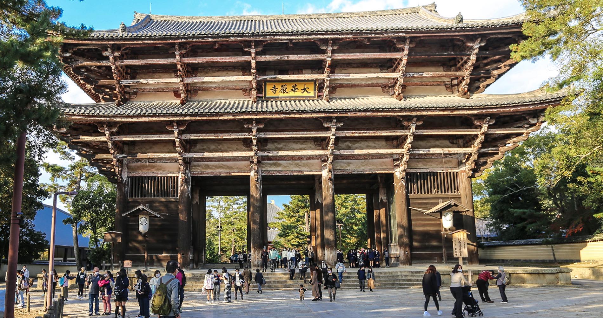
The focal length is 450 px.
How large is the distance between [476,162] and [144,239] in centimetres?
1621

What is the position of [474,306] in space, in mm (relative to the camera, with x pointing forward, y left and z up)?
(11844, -4518, -3831)

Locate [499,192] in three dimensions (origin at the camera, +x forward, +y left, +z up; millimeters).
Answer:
(34125, -14879, -2518)

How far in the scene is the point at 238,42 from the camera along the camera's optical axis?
2070 cm

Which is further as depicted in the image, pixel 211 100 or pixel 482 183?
pixel 482 183

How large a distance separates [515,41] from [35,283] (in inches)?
1296

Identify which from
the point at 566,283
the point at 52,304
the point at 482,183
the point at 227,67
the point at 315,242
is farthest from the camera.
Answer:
the point at 482,183

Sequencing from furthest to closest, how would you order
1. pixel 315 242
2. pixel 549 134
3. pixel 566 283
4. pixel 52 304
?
pixel 549 134 > pixel 315 242 > pixel 566 283 > pixel 52 304

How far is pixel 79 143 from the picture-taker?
20469 mm

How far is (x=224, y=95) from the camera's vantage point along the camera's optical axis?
22.3 m

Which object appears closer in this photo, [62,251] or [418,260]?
[418,260]

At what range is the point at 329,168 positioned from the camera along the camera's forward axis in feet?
69.7

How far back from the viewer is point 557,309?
41.0 feet

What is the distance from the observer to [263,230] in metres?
24.9

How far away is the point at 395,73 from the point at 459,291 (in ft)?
40.2

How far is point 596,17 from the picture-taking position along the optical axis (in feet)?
54.1

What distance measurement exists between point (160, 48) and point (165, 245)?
9225mm

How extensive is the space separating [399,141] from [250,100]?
24.4 ft

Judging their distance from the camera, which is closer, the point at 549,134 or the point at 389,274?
the point at 389,274

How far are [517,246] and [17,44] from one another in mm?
32029

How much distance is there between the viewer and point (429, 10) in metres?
26.5

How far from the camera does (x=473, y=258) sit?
2102cm

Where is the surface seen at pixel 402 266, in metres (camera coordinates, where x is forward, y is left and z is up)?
(20.91, -4.67, -4.93)
